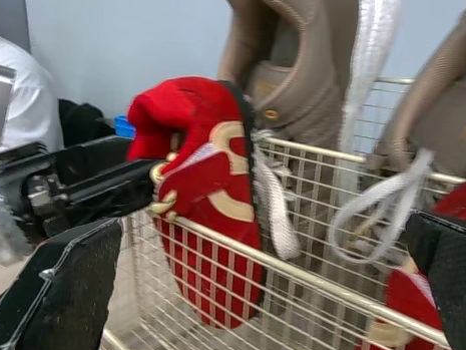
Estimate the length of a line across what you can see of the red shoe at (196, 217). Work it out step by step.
Physical size ~ 15.5 cm
Opposite edges: (186, 78), (204, 322)
Apparent size = sqrt((204 - 186)**2 + (322 - 78)**2) = 245 px
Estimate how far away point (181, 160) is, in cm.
21.7
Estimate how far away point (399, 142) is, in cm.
18.1
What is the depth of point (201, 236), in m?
0.224
